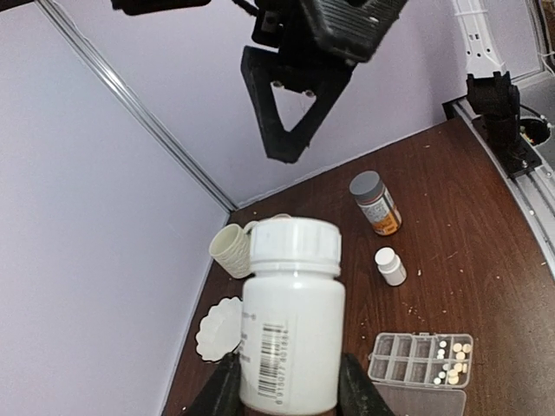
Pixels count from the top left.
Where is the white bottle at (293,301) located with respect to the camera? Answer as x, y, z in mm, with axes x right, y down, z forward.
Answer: (2, 23, 77)
